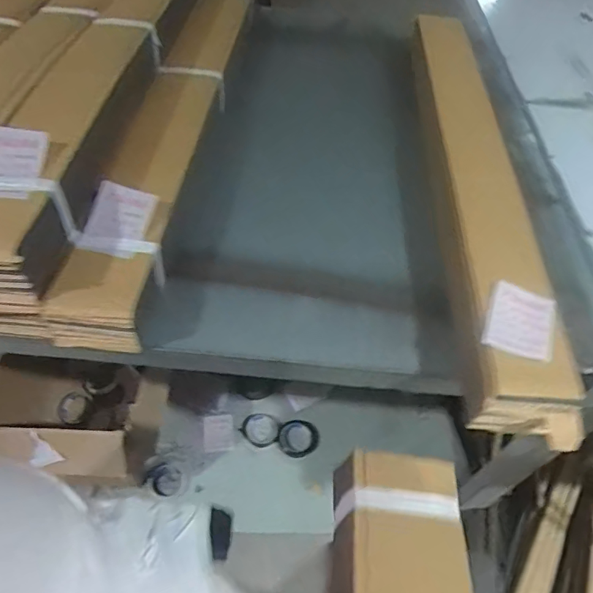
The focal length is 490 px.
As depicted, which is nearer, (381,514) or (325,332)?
(381,514)

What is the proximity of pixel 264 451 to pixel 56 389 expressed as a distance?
0.581 m

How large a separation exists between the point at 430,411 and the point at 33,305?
1.089 meters

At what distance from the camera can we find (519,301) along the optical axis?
626mm

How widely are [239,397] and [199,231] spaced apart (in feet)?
2.562

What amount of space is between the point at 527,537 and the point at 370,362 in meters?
0.840

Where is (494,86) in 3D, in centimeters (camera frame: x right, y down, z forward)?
(45.5, -48.3, 112.8)

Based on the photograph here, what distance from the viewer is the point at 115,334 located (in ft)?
1.996

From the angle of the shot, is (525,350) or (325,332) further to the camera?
(325,332)

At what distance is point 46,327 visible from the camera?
611mm

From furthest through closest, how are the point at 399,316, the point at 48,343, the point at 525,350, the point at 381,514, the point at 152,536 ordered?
the point at 399,316 > the point at 48,343 > the point at 525,350 > the point at 381,514 > the point at 152,536

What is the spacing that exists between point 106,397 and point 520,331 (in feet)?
3.648

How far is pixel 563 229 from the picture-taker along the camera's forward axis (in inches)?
32.13

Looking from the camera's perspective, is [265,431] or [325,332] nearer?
[325,332]

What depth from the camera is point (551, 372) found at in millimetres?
567

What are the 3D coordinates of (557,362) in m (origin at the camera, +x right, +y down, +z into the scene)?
(0.305, 0.078, 0.574)

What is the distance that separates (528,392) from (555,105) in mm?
870

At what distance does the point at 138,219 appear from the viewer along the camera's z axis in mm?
667

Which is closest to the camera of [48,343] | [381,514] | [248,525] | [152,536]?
[152,536]

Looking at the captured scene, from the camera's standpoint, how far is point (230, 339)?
2.166 ft

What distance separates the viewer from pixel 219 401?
4.599 ft

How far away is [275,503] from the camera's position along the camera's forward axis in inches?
50.34

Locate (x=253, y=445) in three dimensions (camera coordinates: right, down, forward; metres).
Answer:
(-0.118, 0.408, 1.339)
